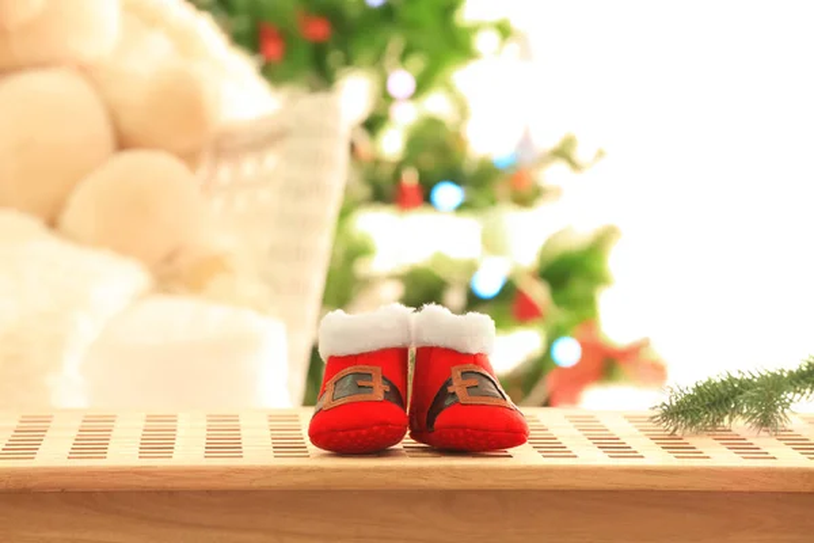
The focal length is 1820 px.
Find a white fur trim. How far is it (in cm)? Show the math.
Location: (365, 331)
Edges: (319, 340), (411, 322)
Size in the image = sqrt((411 - 319)**2 + (340 - 322)**2) = 94 px
True size ~ 6.0 cm
Depth = focal length * true size / size in the image = 1820 * 6.0 / 94 = 116.2 cm
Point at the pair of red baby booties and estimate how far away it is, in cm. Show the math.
Location: (433, 391)
Edges: (324, 372), (522, 416)
Size in the image = sqrt((522 - 324)**2 + (416 - 372)**2) = 203 px
True size ~ 12.7 cm
Depth = focal length * true size / size in the image = 1820 * 12.7 / 203 = 113.9 cm
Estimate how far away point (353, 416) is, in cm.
110.0
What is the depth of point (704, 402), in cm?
121.9
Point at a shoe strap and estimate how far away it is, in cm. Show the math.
Location: (358, 388)
Edges: (319, 397), (398, 387)
Size in the image = sqrt((398 - 319)**2 + (397 - 387)**2) = 80 px
True size ~ 4.9 cm
Depth = focal length * true size / size in the image = 1820 * 4.9 / 80 = 111.5 cm
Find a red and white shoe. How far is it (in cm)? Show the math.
Location: (460, 386)
Edges: (433, 306), (480, 451)
Size in the image = sqrt((480 - 433)**2 + (451 - 306)**2) = 152 px
True size ~ 9.5 cm
Depth = focal length * true size / size in the image = 1820 * 9.5 / 152 = 113.8 cm
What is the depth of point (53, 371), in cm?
145.3
